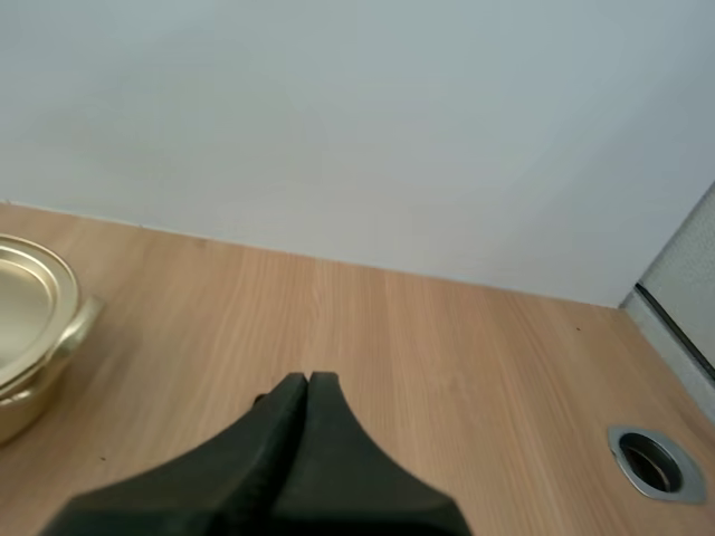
Q1. What distance is the pot at (27, 379) from the camera at? Use millimetres.
A1. 245 mm

Q2. Can you tell me which is farther away, the spot at (496, 302) or the spot at (574, 117)?
A2. the spot at (496, 302)

Q3. Of the two, the spot at (552, 265) and the spot at (496, 121), which one is farther back?
A3. the spot at (552, 265)

Q4. Is the spot at (596, 168) in excess of 200 mm from the lens?
A4. yep

Q5. What's the z-distance of the spot at (382, 80) from the camera? Use millimetres.
A5. 394 mm

Q6. Tell me if the spot at (123, 260) is nearer to the camera than 220 mm.
A6. nope

